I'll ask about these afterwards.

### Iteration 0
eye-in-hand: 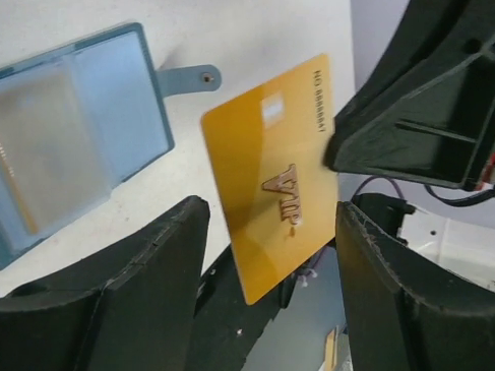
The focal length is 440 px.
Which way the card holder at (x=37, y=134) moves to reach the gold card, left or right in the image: right.
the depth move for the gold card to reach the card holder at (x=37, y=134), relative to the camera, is farther

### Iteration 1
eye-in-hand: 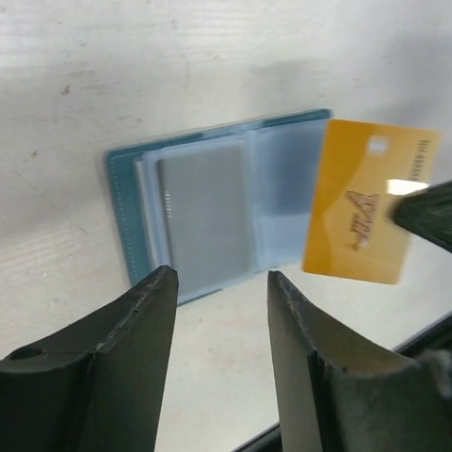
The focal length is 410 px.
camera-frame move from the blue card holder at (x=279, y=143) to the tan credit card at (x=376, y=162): 4.0 cm to the right, 2.5 cm down and 7.3 cm back
